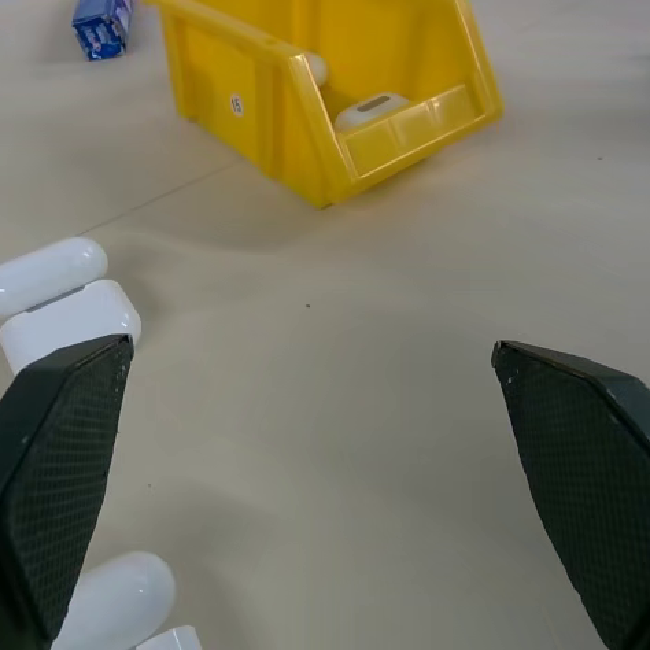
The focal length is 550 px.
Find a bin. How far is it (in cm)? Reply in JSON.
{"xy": [242, 77], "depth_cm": 28.1}
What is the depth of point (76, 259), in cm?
23.3
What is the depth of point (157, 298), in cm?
25.6
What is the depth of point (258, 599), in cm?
15.8
